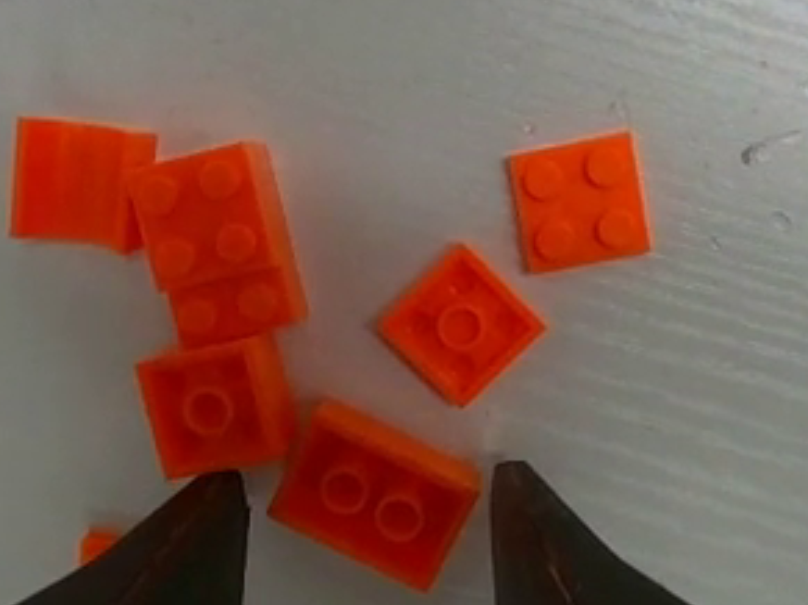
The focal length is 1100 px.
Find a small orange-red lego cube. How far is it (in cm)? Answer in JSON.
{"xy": [365, 489], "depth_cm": 14.4}
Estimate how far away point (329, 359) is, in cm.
15.1
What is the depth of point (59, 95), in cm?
14.8
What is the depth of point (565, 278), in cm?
14.6
